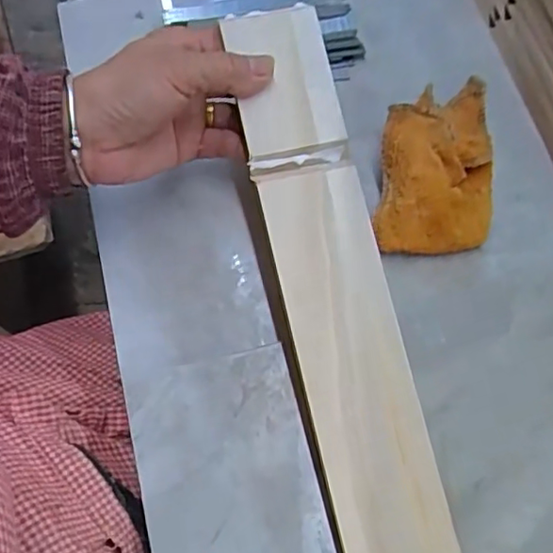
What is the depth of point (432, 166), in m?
0.345
